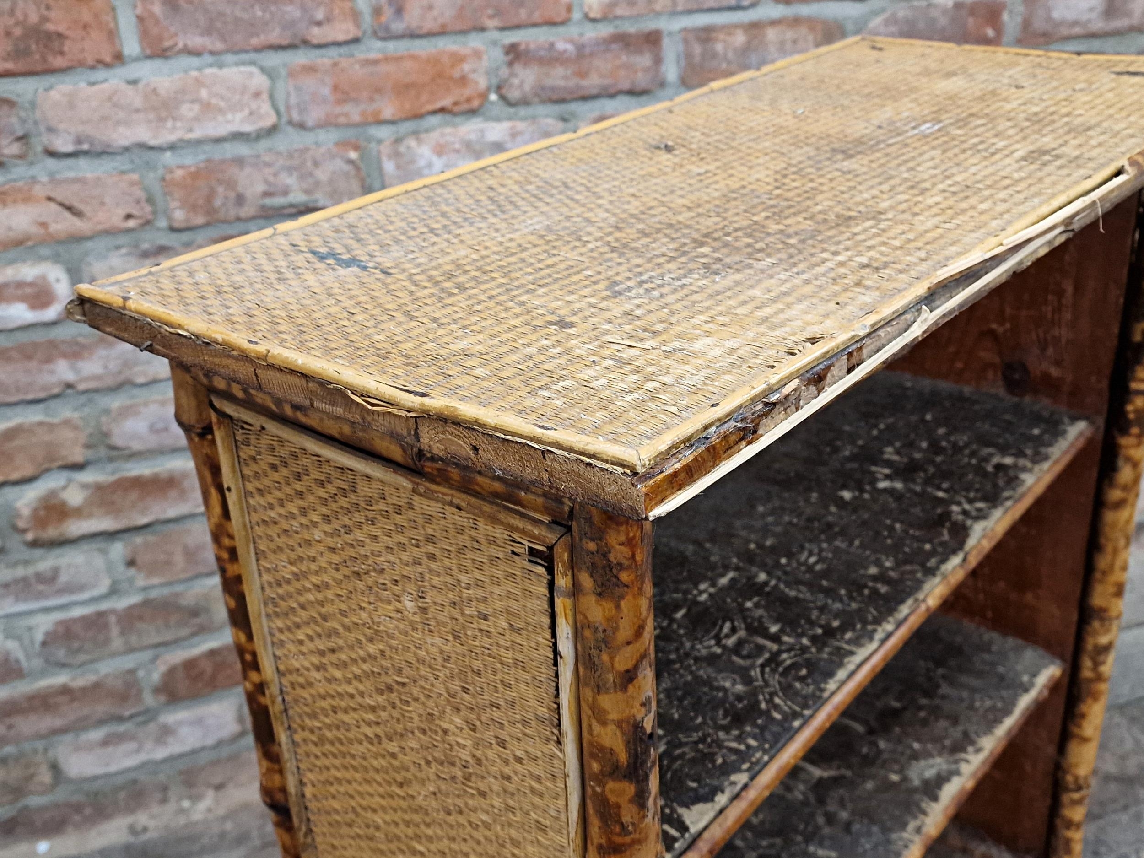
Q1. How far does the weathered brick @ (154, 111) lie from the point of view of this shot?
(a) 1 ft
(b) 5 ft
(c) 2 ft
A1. b

